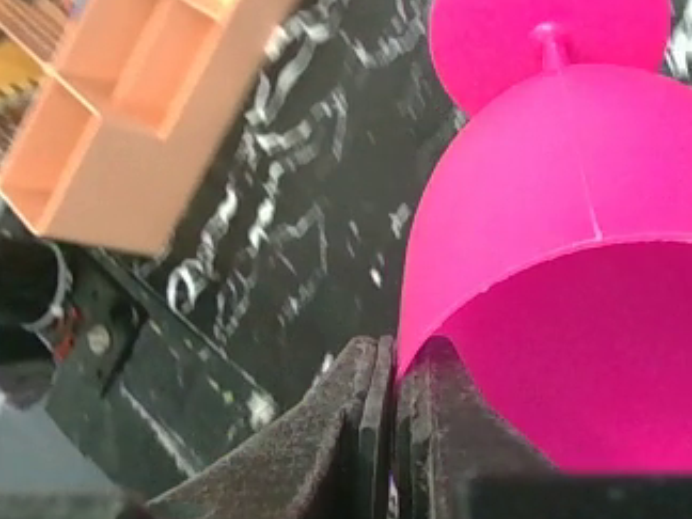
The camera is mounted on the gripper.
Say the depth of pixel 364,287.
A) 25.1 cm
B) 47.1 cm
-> B) 47.1 cm
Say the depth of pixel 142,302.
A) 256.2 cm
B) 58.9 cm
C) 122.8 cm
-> B) 58.9 cm
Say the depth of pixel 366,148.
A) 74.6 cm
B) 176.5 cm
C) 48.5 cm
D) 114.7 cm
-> C) 48.5 cm
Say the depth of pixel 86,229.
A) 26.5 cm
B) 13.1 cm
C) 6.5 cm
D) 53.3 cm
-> D) 53.3 cm
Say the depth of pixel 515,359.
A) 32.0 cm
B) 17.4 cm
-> B) 17.4 cm
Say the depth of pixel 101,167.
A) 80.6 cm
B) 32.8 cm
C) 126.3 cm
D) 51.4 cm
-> D) 51.4 cm
